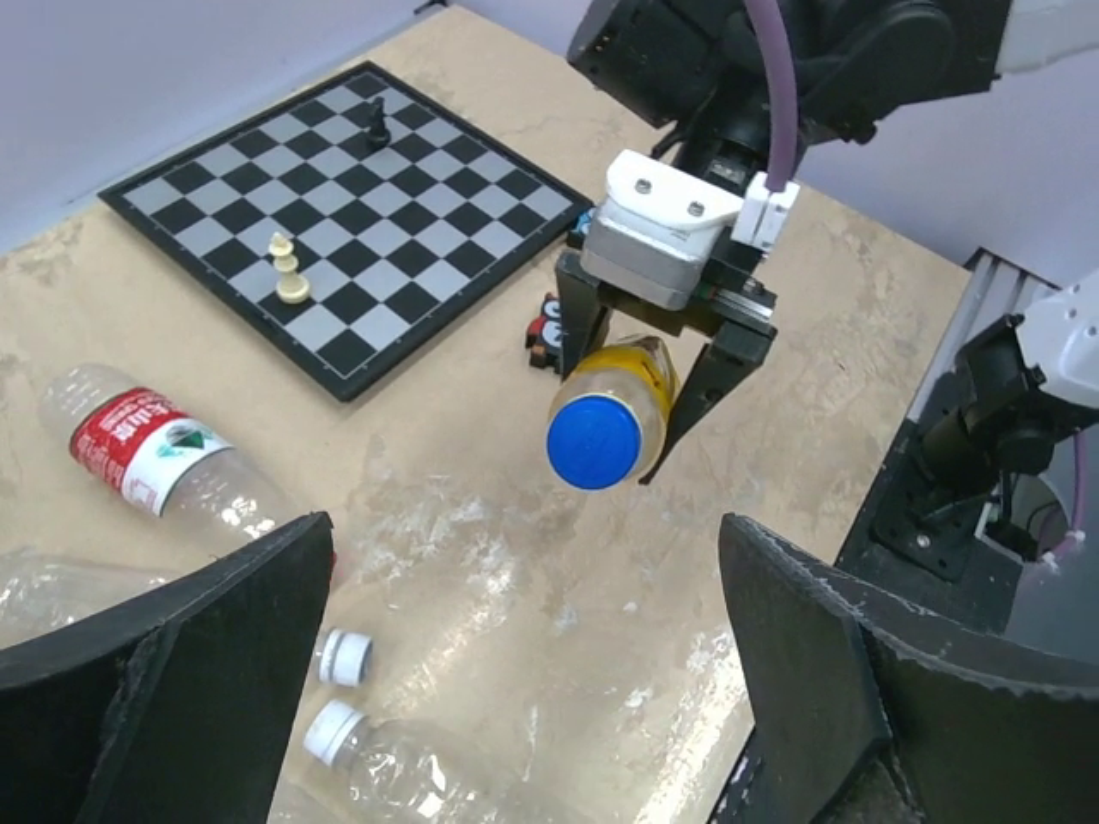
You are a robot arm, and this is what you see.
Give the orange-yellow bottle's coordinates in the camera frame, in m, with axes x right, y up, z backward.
0.016, 0.003, -0.214
